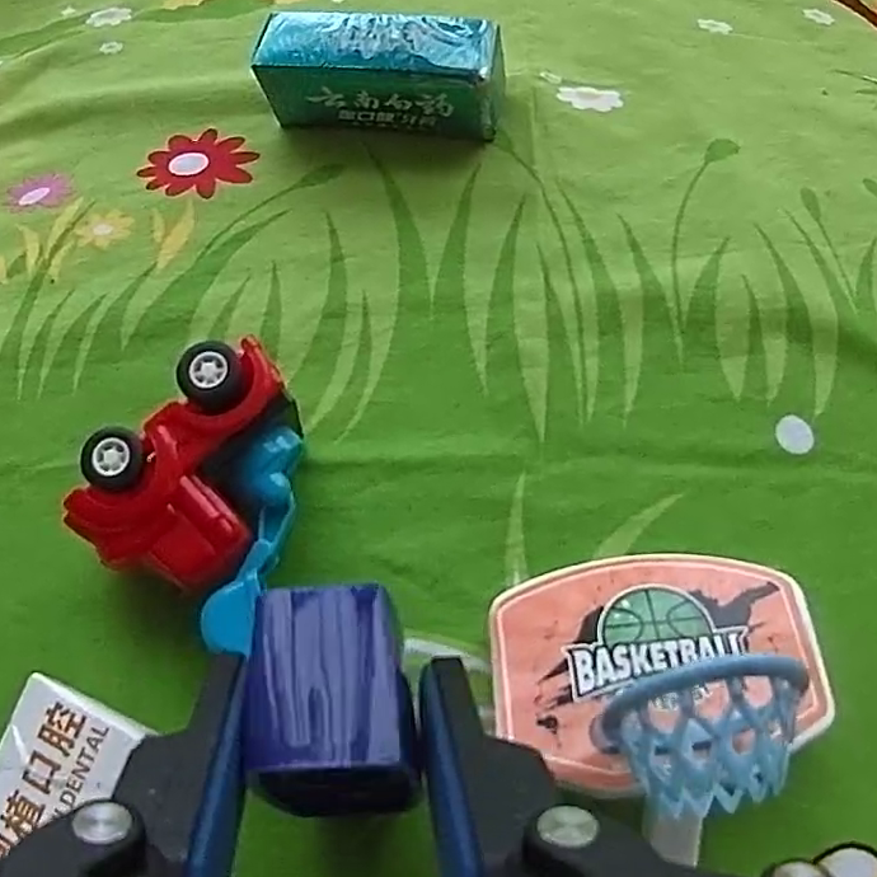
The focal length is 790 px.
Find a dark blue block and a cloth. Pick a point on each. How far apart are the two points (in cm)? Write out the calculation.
Dark blue block: at (324, 688), depth ≈ 10.7 cm
Cloth: at (741, 298), depth ≈ 17.7 cm
Offset across the image ≈ 12.8 cm
Depth offset = 17.7 - 10.7 = 7.0 cm
Straight-line distance = √(offset across the image² + depth offset²) = √(12.8² + 7.0²) = 14.6 cm
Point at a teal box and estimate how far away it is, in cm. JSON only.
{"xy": [416, 74], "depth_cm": 19.5}
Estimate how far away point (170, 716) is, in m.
0.161
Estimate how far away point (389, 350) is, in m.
0.190
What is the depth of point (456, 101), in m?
0.200
